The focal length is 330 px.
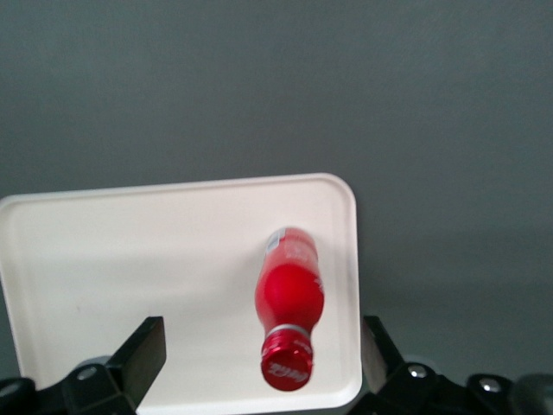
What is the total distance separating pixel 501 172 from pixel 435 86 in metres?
0.11

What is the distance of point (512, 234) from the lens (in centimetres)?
34.0

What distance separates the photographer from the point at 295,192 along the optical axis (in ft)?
1.09

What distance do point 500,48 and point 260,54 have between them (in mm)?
224

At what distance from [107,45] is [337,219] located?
0.911 feet

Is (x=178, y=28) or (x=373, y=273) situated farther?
(x=373, y=273)

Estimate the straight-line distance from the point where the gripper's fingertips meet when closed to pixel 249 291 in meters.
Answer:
0.20

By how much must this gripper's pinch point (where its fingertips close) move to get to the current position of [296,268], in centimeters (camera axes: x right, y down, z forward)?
(2.1, -1.2, 7.4)

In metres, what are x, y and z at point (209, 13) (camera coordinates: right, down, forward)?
(-0.066, -0.180, 0.305)

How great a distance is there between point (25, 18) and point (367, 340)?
1.312 feet

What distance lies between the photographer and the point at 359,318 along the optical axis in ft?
1.17

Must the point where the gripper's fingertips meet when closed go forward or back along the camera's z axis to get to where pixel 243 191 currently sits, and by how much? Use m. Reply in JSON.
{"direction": "forward", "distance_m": 0.180}

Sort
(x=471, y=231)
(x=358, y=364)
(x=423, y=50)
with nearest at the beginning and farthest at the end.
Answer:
(x=423, y=50) < (x=471, y=231) < (x=358, y=364)

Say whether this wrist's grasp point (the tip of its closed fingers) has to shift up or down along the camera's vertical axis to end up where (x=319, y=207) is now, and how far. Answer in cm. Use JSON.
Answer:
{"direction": "up", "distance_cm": 5.4}

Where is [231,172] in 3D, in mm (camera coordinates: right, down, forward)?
(-49, -35, 333)

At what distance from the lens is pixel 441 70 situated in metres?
0.31

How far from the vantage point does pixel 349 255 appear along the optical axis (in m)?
0.34

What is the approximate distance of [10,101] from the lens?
325 millimetres

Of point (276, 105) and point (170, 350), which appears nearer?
point (276, 105)

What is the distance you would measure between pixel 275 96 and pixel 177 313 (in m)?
0.25

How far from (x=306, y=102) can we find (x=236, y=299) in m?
0.21

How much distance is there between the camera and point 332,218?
338 mm

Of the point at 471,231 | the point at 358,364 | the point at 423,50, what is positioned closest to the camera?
the point at 423,50

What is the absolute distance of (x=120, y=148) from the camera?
0.33 meters

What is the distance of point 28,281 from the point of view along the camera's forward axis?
0.36 metres

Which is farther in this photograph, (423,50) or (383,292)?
(383,292)

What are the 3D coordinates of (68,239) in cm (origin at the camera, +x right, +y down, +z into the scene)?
(-22.3, 3.3, 34.7)
